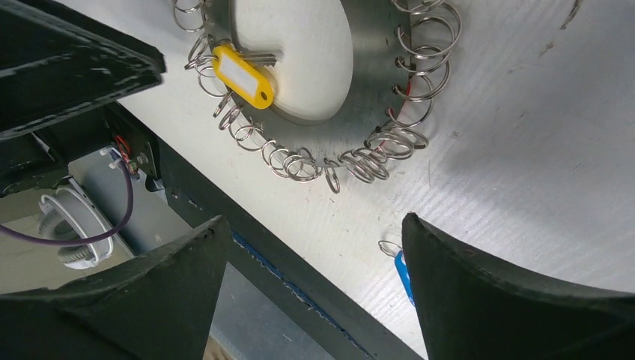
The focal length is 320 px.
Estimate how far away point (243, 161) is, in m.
0.260
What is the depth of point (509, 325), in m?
0.065
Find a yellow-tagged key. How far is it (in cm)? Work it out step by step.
Position in the image: (237, 73)
Endpoints: (213, 52), (271, 103)
Size in pixels = sqrt((271 - 213)^2 + (103 - 52)^2) = 77 px
Actual size: about 5.0 cm
Distance = focal length * actual size / size in pixels = 320 * 5.0 / 77 = 20.8 cm
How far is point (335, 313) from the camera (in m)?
0.299
